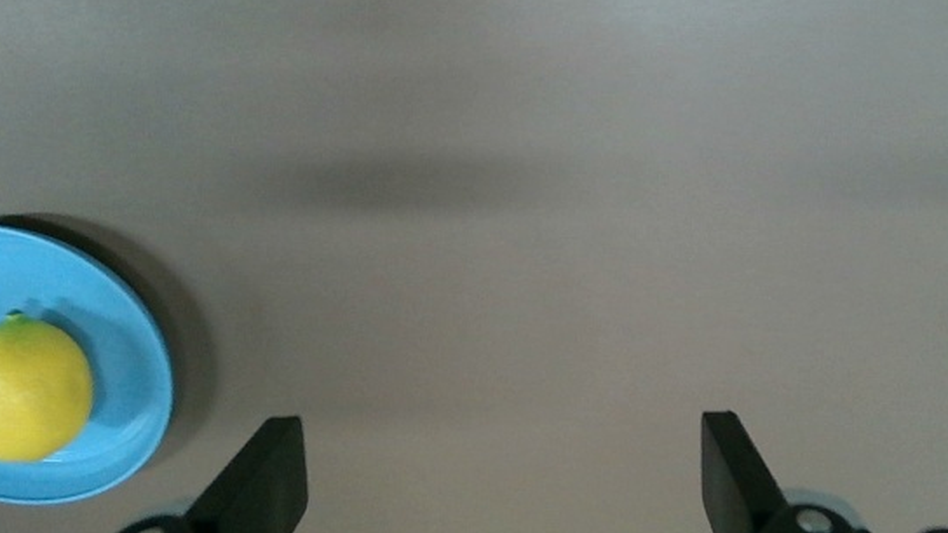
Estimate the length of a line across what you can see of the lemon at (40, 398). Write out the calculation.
Physical span: about 8.2 cm
Opposite edges: (40, 321), (40, 458)
Apparent span = 458 - 321 = 137 px
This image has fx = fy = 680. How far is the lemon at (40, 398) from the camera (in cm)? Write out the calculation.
Distance = focal length * physical span / apparent span = 680 * 8.2 / 137 = 40.7 cm
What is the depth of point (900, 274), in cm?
43.7
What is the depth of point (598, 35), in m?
0.388
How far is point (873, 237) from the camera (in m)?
0.429
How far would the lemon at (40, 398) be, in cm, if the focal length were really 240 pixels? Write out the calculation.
Distance = focal length * physical span / apparent span = 240 * 8.2 / 137 = 14.4 cm
